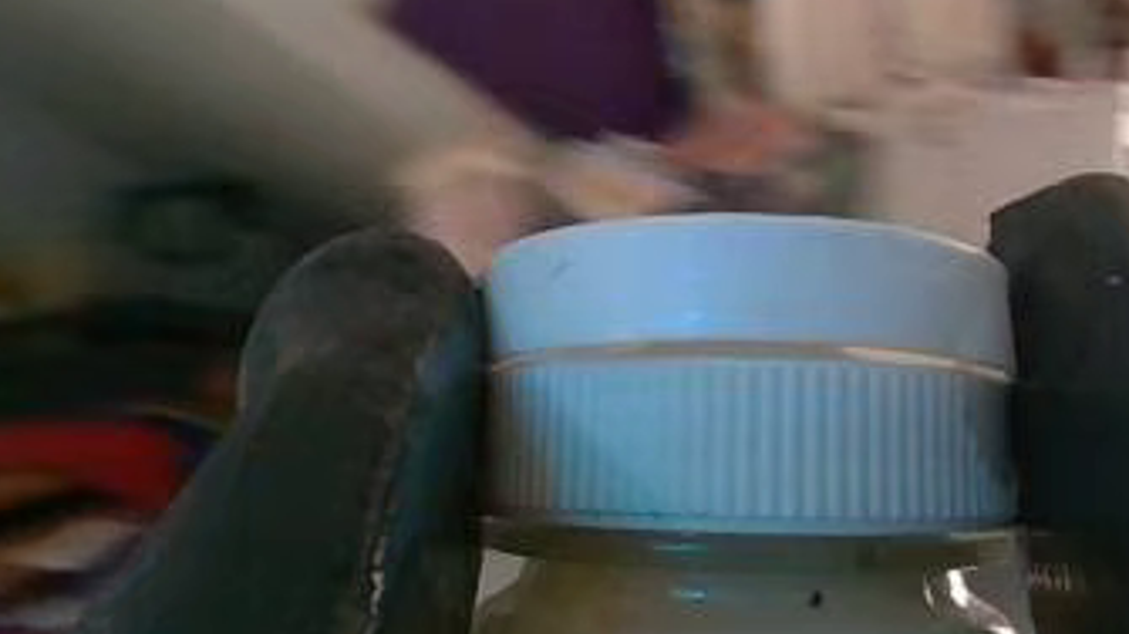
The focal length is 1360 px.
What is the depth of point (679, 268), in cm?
8.3
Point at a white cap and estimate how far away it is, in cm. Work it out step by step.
Pixel: (800, 376)
Edges: (493, 376), (1009, 376)
Apparent size = 1009 − 493 = 516 px
Actual size ≈ 3.3 cm
Depth = focal length × actual size ÷ apparent size = 1360 × 3.3 ÷ 516 = 8.7 cm
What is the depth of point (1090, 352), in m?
0.08
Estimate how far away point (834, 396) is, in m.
0.08
